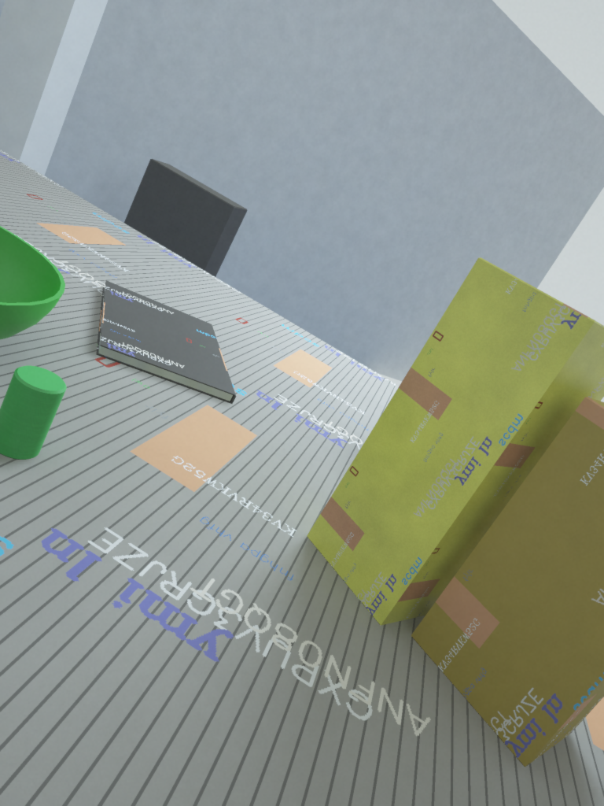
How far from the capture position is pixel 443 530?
13.51 inches

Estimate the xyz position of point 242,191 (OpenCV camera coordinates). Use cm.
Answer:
(-35.8, -127.2, 378.9)

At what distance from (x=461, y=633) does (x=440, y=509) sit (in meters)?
0.070

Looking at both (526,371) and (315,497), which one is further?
(315,497)

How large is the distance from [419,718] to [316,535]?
0.127m

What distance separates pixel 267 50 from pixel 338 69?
467 mm

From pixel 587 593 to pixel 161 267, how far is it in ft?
2.250

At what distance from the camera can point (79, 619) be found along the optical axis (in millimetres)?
261

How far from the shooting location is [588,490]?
0.311 meters

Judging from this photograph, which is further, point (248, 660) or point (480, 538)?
point (480, 538)

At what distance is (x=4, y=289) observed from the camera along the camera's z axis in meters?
0.458

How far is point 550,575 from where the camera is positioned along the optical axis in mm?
319

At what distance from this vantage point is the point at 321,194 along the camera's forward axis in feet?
13.257

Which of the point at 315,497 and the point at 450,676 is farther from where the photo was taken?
the point at 315,497

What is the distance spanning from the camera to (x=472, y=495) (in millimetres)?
334

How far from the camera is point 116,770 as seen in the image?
0.213 m

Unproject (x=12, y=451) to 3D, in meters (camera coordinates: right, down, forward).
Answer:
(-0.151, 0.025, 0.328)
